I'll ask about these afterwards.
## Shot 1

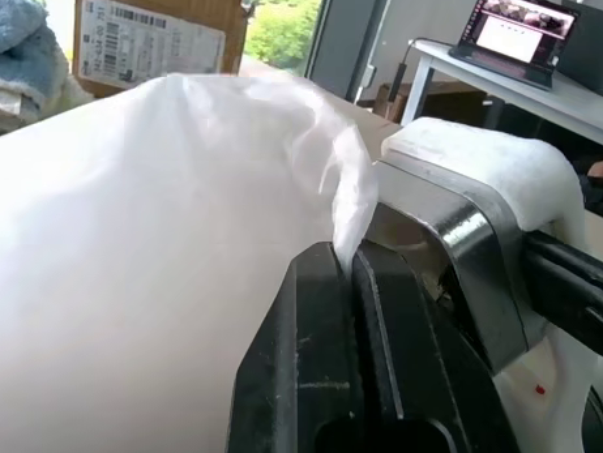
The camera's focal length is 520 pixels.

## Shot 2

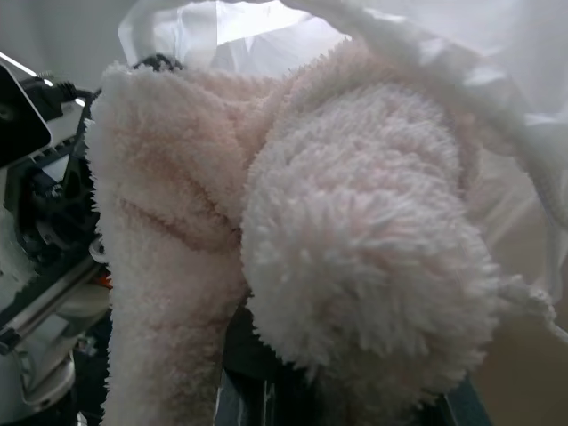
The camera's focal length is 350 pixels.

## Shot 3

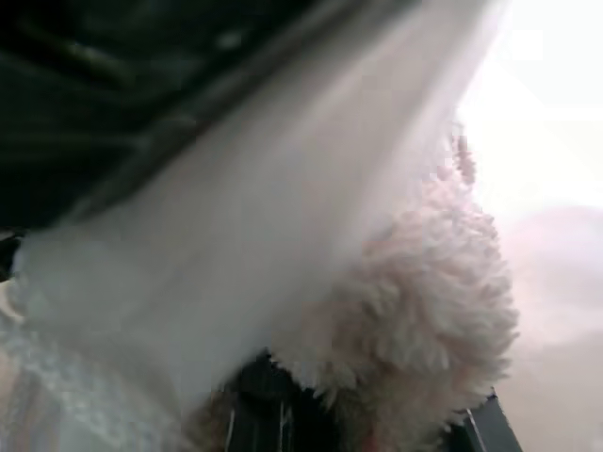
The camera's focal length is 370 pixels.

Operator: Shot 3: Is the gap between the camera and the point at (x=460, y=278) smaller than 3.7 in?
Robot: Yes
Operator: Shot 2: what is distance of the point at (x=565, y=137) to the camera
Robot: 3.9 in
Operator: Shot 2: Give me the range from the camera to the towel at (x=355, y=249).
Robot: 2.1 in
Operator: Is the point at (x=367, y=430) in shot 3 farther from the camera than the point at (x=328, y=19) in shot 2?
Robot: No
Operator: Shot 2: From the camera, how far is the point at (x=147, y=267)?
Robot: 3.1 in
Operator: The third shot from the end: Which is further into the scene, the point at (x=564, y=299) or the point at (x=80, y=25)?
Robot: The point at (x=80, y=25)
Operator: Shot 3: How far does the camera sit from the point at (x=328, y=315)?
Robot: 2.4 in
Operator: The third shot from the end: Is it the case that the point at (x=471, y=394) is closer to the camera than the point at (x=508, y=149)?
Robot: Yes
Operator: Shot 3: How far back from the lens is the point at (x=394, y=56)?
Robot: 3.4 in
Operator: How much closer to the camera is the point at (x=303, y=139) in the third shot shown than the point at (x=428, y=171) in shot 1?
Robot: 1.4 in
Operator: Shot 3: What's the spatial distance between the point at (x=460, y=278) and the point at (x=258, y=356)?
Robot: 1.4 in
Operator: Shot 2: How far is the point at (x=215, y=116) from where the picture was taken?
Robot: 3.1 in
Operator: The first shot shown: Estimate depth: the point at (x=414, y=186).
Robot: 4.4 in
